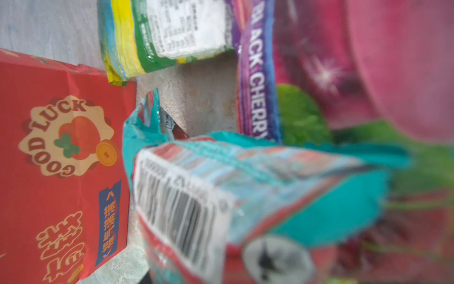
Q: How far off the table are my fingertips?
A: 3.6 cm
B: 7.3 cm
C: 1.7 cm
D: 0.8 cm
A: A
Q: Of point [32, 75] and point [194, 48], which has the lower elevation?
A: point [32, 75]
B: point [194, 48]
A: B
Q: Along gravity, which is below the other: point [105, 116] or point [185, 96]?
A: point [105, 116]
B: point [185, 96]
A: B
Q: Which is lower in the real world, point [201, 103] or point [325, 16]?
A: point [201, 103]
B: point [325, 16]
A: A
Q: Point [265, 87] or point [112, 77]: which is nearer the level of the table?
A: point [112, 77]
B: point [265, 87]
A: A
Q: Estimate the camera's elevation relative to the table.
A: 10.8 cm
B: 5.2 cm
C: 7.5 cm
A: A
